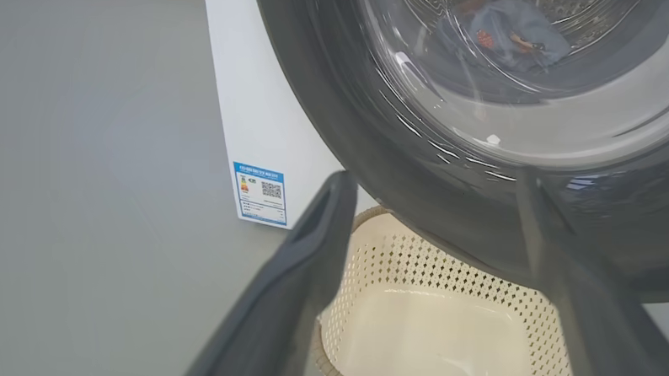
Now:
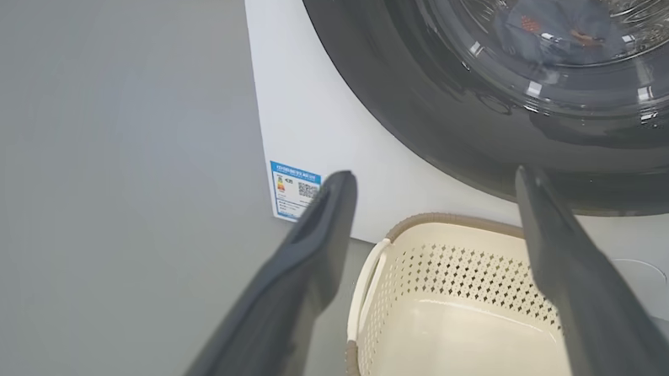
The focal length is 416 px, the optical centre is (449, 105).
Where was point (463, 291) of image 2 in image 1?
[425, 279]
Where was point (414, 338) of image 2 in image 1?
[379, 325]
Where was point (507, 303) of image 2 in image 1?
[467, 288]
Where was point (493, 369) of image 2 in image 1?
[455, 349]
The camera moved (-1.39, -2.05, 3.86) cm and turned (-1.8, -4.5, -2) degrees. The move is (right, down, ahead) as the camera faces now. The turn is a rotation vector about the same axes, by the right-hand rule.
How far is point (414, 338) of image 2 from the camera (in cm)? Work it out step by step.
In image 1: (379, 325)
Lens distortion: small
Without the rotation = (379, 325) rotated by (1.8, 4.5, 2) degrees = (406, 304)
Parallax in y = 304 - 338 = -34 px
Pixels from centre = 304 - 105 = 199 px
Depth = (focal length * move down - pixels from centre * move ahead) / parallax = (416 * (-2.05) - 199 * 3.86) / (-34) = (-852.8 - 768.14) / (-34) = -1620.94 / (-34) = 47.7 cm
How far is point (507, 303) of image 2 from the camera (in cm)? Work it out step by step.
In image 1: (467, 288)
Lens distortion: small
Without the rotation = (467, 288) rotated by (1.8, 4.5, 2) degrees = (493, 275)
Parallax in y = 275 - 303 = -28 px
Pixels from centre = 275 - 105 = 170 px
Depth = (focal length * move down - pixels from centre * move ahead) / parallax = (416 * (-2.05) - 170 * 3.86) / (-28) = (-852.8 - 656.2) / (-28) = -1509 / (-28) = 53.9 cm
